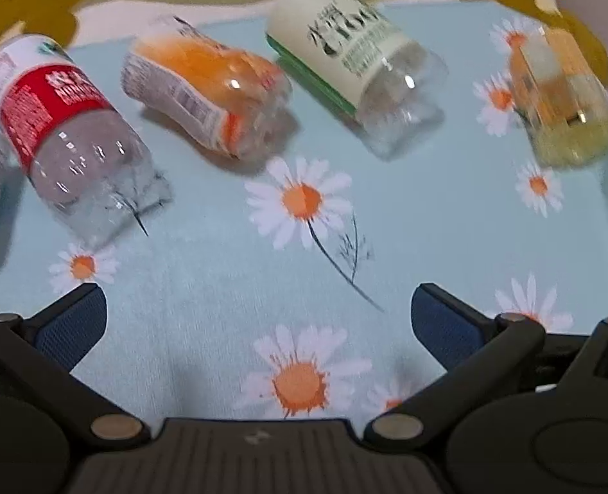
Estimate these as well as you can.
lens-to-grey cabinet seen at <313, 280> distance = Grey cabinet not found
